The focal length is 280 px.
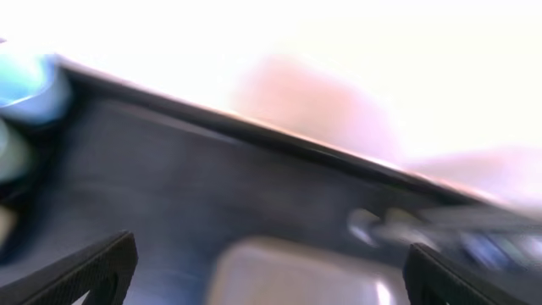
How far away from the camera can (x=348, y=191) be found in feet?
1.53

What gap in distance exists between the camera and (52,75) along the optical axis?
1.086ft

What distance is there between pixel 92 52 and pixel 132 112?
0.10 meters

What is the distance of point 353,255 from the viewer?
1.469 feet

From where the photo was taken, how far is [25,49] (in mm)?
311

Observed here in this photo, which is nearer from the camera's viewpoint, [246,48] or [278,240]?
[246,48]

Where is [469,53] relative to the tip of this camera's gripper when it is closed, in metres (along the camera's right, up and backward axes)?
(0.185, 0.125, -0.158)

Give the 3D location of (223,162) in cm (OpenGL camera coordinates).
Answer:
(-7.1, -0.8, -41.4)

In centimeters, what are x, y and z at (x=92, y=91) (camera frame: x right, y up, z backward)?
(-25.4, 9.3, -38.9)

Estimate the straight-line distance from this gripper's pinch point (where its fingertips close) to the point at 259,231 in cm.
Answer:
32.5

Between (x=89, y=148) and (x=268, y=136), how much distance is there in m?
0.26

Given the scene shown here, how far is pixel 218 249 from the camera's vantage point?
39.1cm

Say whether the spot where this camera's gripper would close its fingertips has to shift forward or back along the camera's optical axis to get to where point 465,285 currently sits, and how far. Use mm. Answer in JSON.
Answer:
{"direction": "back", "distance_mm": 29}

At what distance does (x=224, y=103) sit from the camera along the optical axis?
445mm

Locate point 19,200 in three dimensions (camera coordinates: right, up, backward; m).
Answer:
(-0.316, -0.055, -0.342)

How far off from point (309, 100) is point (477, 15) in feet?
0.70

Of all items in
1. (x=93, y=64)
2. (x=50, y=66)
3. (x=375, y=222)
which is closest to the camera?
(x=50, y=66)

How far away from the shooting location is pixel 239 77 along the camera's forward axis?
1.298 feet

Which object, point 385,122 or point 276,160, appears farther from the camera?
point 276,160

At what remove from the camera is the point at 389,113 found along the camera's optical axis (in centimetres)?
37.4

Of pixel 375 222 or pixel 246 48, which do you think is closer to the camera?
pixel 246 48

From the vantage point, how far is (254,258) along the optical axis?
1.327 ft

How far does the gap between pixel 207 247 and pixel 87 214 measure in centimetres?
16.2

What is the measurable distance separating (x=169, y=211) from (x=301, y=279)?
21.8cm

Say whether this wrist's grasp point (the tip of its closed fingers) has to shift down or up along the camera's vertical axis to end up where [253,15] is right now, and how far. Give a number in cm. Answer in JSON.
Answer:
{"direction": "up", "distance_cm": 17.9}

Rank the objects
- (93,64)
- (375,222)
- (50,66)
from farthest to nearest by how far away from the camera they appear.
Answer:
1. (375,222)
2. (93,64)
3. (50,66)

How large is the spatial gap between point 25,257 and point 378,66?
47.6 cm
